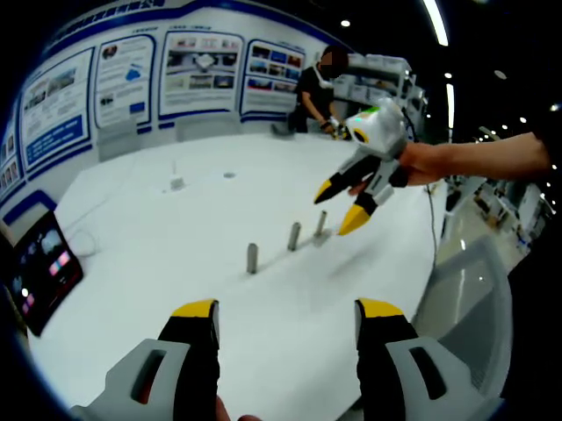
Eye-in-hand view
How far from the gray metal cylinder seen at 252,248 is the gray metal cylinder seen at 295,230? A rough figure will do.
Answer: 9 cm
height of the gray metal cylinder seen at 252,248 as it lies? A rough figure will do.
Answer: 5 cm
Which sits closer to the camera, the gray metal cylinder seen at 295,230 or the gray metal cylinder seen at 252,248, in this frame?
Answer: The gray metal cylinder seen at 252,248
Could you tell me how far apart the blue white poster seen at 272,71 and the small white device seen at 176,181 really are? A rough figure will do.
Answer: 236 cm
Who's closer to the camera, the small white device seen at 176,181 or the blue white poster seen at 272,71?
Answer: The small white device
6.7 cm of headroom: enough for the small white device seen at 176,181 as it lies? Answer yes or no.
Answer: Yes
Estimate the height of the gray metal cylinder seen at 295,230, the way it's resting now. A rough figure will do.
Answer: 5 cm
